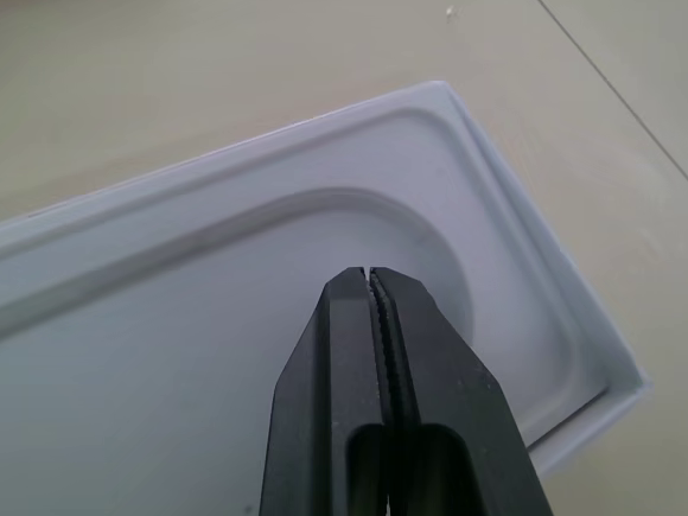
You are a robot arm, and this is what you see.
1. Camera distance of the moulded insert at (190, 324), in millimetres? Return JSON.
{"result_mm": 96}
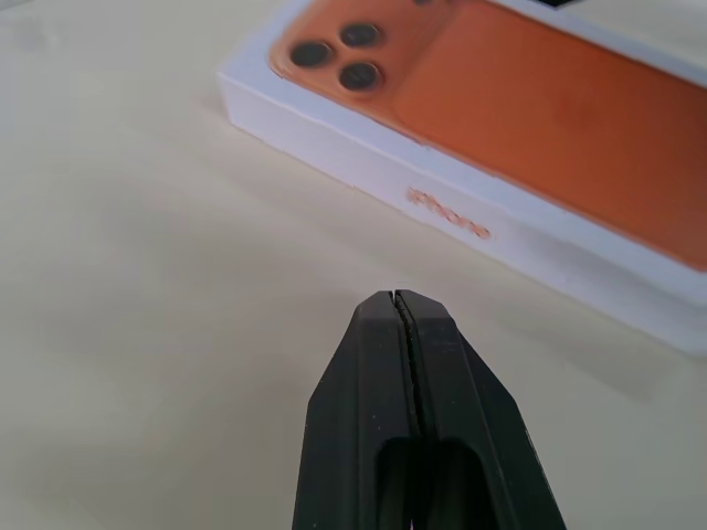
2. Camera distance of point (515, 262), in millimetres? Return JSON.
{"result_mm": 129}
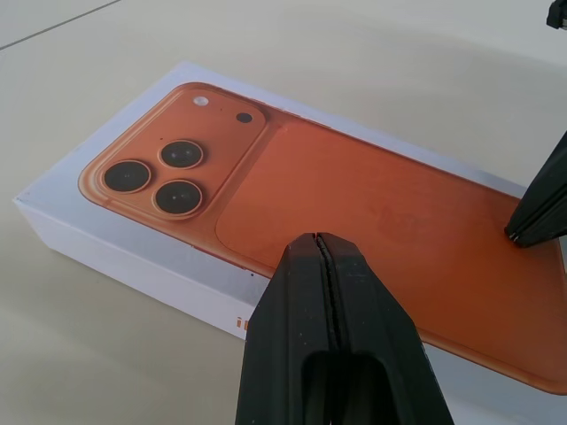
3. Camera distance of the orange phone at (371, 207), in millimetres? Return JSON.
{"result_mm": 120}
